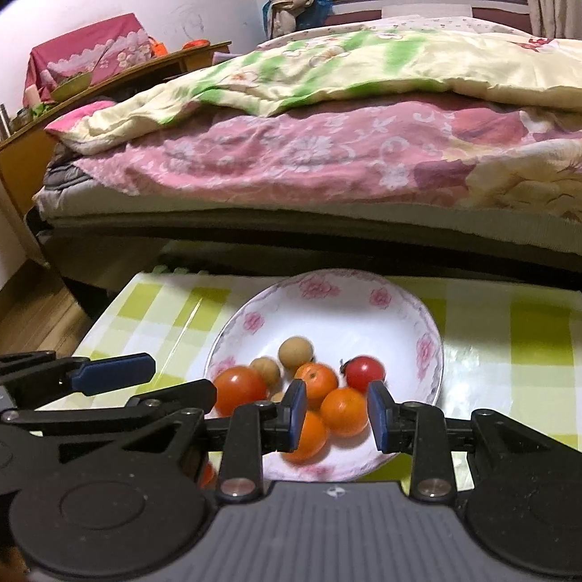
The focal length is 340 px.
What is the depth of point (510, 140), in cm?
19.2
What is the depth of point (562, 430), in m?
0.185
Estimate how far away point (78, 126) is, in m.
0.442
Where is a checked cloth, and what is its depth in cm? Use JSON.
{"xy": [533, 358], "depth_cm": 22.5}
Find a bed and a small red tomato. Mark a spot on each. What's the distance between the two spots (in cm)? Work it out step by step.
Bed: pixel (377, 148), depth ≈ 22.3 cm
Small red tomato: pixel (365, 372), depth ≈ 22.4 cm
Difference across the image ≈ 16.1 cm
Depth difference = 22.4 - 22.3 = 0.1 cm
Straight-line distance = sqrt(difference across the image^2 + depth difference^2) = sqrt(16.1^2 + 0.1^2) = 16.1 cm
